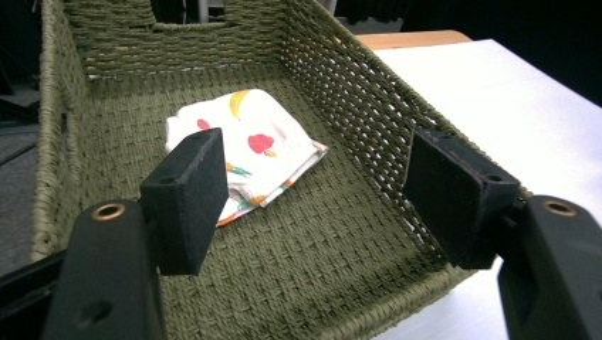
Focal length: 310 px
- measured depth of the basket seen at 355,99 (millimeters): 320
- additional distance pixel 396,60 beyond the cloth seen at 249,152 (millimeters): 249
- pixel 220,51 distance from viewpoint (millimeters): 407
